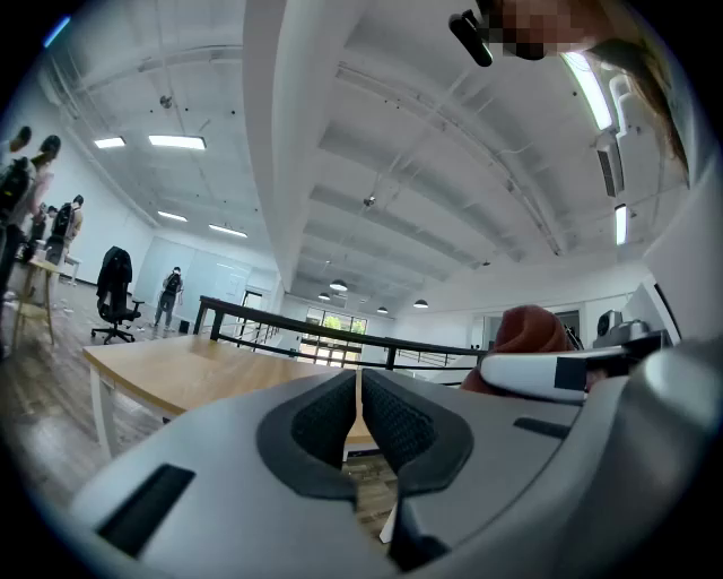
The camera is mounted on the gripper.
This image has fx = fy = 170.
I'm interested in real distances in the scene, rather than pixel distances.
[INFO] the spot at pixel (346, 189) / the spot at pixel (346, 236) distance: 179 cm
[INFO] distance from the spot at pixel (390, 242) to the spot at pixel (461, 210): 233 cm
[INFO] estimated 3D distance, the spot at pixel (473, 157) to the spot at pixel (436, 201): 114 cm
[INFO] range to the spot at pixel (377, 225): 446 cm
[INFO] camera-to-spot at pixel (346, 236) distance: 516 cm
[INFO] which farther the spot at pixel (346, 189) vs the spot at pixel (390, 242): the spot at pixel (390, 242)
